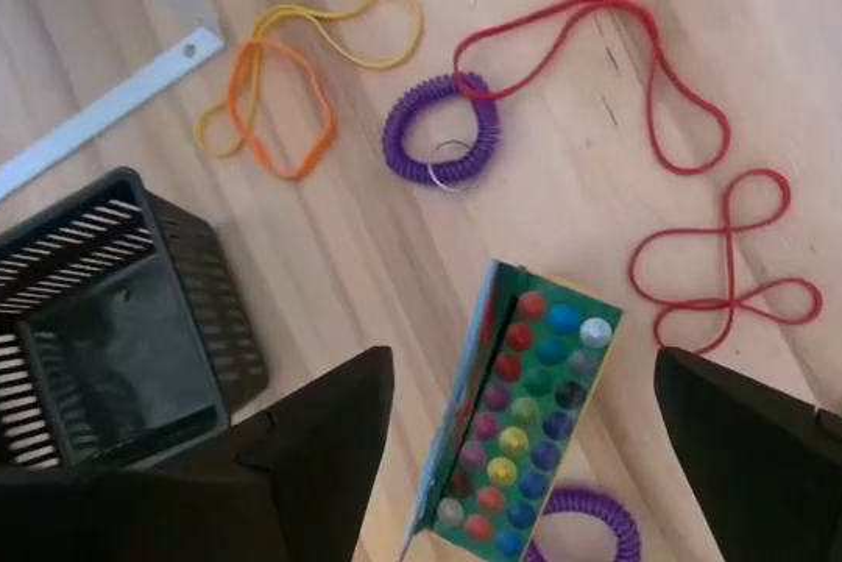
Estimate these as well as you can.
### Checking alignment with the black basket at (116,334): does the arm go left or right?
left

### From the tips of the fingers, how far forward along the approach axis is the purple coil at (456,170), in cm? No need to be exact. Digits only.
13

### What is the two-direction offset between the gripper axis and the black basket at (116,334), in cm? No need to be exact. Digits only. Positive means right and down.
(-20, 6)

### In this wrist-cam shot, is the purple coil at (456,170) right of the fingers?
no

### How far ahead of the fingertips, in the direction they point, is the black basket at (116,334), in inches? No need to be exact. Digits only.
5

